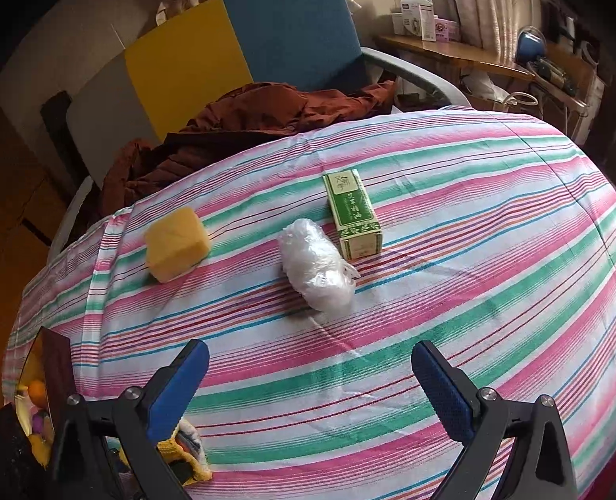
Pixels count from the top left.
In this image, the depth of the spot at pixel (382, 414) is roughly 12.5 centimetres.
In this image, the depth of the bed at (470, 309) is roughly 14.9 centimetres.
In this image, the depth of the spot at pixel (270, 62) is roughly 60.1 centimetres.
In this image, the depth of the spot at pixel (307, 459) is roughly 11.5 centimetres.
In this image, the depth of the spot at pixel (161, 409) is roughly 5.9 centimetres.
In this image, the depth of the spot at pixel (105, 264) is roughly 27.3 centimetres.
